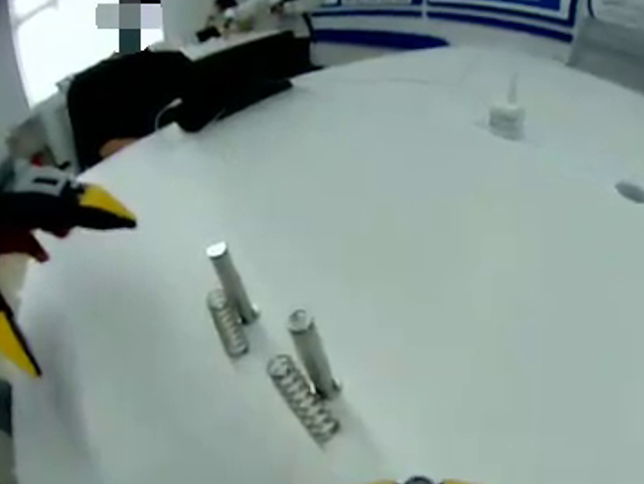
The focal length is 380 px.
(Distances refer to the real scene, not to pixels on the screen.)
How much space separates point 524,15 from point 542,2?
16.1cm

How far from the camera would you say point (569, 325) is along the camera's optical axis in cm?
18.8

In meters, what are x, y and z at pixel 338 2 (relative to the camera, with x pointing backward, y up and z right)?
(-3.282, 2.399, -0.005)

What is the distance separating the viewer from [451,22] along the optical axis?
229.4 centimetres

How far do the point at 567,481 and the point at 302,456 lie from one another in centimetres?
13.0

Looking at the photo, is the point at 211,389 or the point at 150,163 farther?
the point at 150,163

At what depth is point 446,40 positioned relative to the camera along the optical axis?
7.937 ft

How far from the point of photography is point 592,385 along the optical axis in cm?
15.4

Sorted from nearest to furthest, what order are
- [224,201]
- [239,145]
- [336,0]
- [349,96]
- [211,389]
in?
[211,389]
[224,201]
[239,145]
[349,96]
[336,0]

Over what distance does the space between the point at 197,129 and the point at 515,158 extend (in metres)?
0.491

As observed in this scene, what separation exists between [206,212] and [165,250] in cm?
5.9

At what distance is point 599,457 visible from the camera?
4.84 inches

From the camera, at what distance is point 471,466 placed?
141 millimetres

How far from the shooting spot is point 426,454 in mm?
152

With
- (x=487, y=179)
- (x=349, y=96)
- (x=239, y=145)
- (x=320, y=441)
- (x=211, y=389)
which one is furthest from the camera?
(x=349, y=96)

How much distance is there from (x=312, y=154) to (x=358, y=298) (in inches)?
9.21

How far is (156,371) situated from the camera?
22.5cm

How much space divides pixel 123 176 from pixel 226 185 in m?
0.248

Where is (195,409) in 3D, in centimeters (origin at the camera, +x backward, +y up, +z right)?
(-19.8, -9.1, -7.8)

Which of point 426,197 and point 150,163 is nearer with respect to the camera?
point 426,197

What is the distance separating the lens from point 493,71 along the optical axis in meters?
0.686

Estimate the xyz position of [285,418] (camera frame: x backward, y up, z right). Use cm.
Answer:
(-18.3, -9.0, -2.2)

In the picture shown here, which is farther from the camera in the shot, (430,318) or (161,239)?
(161,239)
